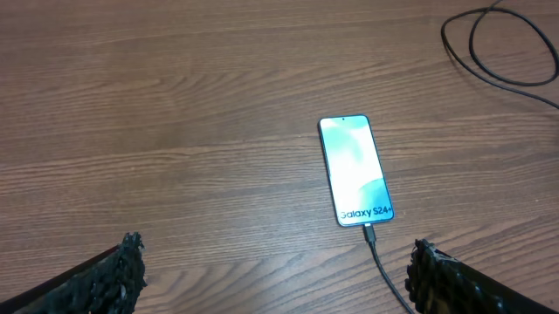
L/R offset from the jaws to the phone ... right 10.3 centimeters
the phone ahead of fingertips along the gripper's axis ... 26.3 centimeters
